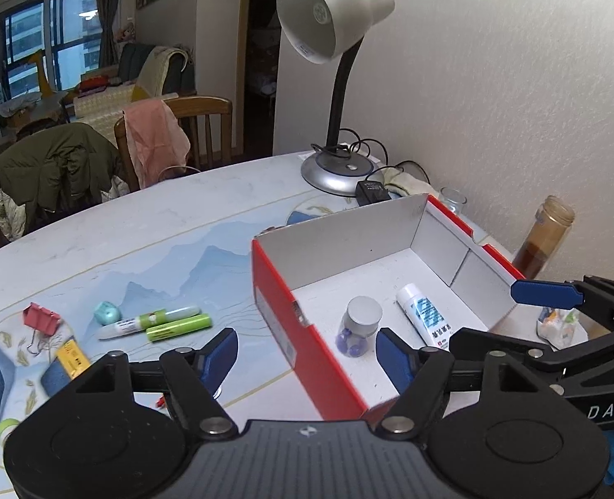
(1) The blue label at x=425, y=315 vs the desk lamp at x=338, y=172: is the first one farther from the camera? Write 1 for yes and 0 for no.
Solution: 0
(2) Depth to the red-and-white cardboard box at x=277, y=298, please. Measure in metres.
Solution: The depth is 0.305 m.
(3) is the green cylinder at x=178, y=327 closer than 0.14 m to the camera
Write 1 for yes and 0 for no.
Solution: 0
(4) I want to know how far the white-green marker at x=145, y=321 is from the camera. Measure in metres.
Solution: That's 0.335 m.
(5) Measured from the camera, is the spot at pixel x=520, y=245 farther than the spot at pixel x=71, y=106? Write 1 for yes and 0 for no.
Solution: 0
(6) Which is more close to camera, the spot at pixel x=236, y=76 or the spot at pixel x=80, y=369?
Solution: It looks like the spot at pixel x=80, y=369 is nearer.
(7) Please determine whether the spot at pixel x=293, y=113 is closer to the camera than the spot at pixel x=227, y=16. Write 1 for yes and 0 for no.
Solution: 1
